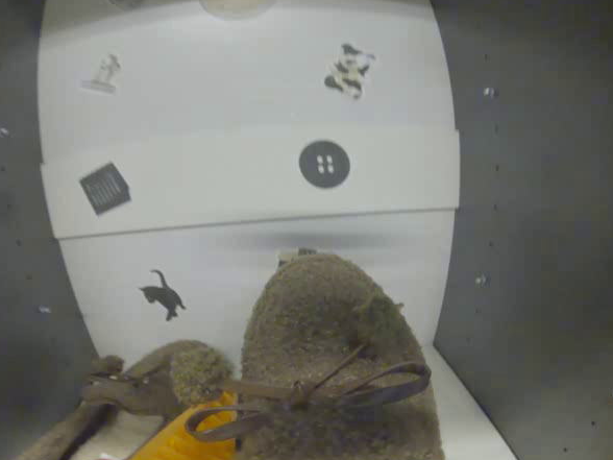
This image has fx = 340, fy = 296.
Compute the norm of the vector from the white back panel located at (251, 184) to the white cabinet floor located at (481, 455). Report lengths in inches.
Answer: approximately 12.1 inches
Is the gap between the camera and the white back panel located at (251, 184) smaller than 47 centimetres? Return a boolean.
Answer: true
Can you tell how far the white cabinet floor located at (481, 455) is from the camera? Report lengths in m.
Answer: approximately 0.181 metres
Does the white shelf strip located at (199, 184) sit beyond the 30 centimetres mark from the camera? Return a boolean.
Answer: false
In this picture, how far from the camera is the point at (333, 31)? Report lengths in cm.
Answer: approximately 23.7 centimetres
